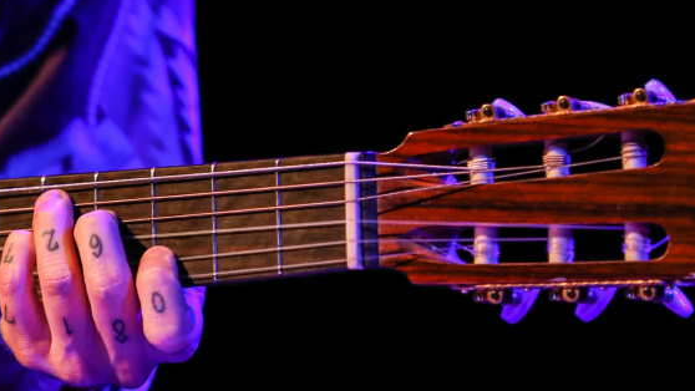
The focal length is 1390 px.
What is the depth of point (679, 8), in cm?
78.7
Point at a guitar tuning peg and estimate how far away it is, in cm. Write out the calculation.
Position in the image: (507, 300)
Edges: (472, 295), (534, 303)
Apparent size = sqrt((534 - 472)^2 + (303 - 295)^2) = 63 px
Physical size: about 2.7 cm
Distance from the camera = focal length * physical size / apparent size = 1390 * 2.7 / 63 = 59.6 cm
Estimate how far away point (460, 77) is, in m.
0.860
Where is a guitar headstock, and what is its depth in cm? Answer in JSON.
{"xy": [577, 201], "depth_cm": 59.2}
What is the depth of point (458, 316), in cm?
88.4
